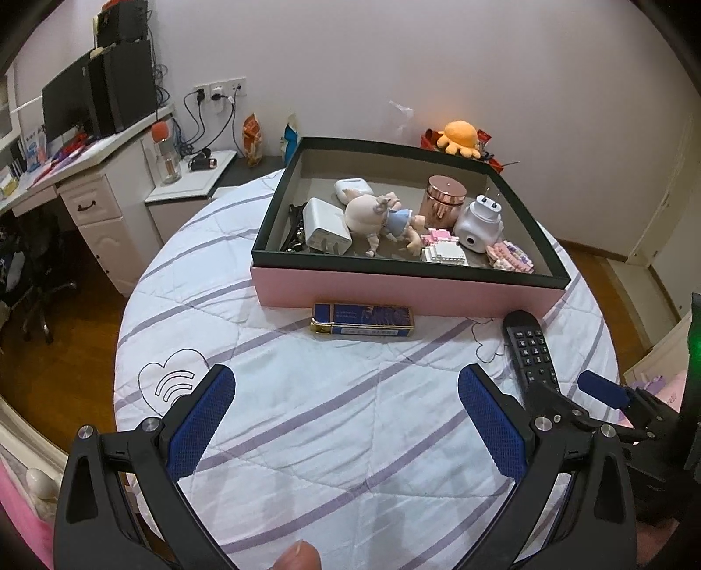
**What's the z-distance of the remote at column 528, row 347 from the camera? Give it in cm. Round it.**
~19 centimetres

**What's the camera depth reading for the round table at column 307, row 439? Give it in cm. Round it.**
~15 centimetres

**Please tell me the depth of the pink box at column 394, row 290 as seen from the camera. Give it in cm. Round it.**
~20 centimetres

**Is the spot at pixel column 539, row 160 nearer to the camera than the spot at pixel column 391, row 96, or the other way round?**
The spot at pixel column 391, row 96

